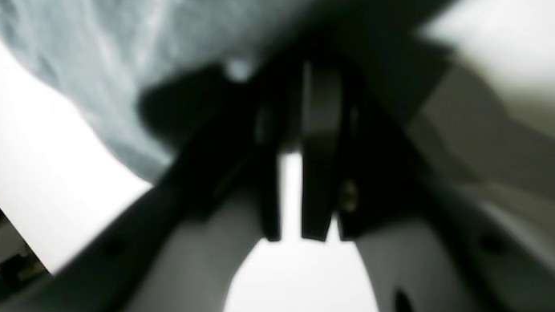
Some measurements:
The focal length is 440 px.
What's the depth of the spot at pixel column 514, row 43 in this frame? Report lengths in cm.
7.2
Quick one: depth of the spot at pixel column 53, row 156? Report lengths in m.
0.307
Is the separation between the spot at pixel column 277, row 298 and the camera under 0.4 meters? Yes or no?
yes
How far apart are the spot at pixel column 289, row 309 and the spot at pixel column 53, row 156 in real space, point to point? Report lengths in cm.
20.9
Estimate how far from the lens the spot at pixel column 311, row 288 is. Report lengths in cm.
16.1
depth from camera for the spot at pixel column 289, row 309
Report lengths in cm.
18.2
